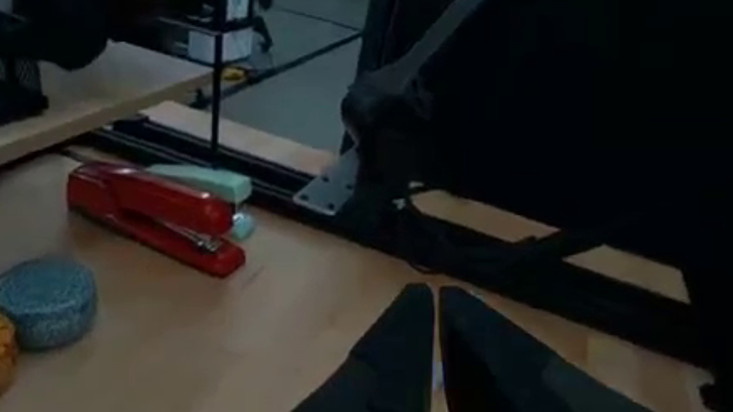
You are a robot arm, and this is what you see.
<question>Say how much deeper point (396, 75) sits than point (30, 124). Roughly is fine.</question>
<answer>151 mm</answer>
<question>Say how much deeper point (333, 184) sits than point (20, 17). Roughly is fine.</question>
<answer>262 mm</answer>
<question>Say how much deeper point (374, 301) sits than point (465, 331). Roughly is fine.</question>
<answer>415 mm</answer>
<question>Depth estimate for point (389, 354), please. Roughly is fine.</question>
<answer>73 mm</answer>
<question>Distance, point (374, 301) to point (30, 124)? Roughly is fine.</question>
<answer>302 mm</answer>
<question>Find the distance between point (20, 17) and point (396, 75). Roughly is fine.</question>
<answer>294 mm</answer>
